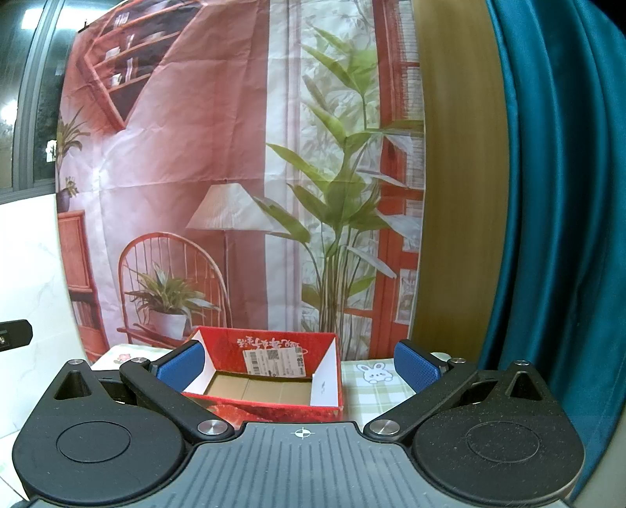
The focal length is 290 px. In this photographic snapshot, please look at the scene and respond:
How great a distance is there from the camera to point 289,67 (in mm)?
616

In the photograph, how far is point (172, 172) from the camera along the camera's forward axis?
29.12 inches

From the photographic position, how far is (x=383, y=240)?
2.303ft

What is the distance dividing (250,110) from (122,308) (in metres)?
0.777

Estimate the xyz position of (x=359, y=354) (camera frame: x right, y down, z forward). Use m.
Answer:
(0.172, 0.233, 0.781)

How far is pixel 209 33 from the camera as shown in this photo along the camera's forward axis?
1.988 ft

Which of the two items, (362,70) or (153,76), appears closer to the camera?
(362,70)

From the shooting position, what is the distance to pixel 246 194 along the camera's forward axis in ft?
2.380

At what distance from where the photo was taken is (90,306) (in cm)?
92.6

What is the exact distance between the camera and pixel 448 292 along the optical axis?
0.713m

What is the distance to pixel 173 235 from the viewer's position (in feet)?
2.589

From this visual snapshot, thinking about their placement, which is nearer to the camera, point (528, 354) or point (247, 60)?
point (528, 354)

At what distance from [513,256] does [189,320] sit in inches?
37.79

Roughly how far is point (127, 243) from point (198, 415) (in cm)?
93.5

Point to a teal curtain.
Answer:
[555, 195]

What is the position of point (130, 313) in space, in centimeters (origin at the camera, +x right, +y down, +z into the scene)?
(-58.6, 14.9, 89.6)

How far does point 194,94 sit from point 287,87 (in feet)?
0.871

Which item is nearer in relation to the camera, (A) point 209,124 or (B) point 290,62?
(B) point 290,62
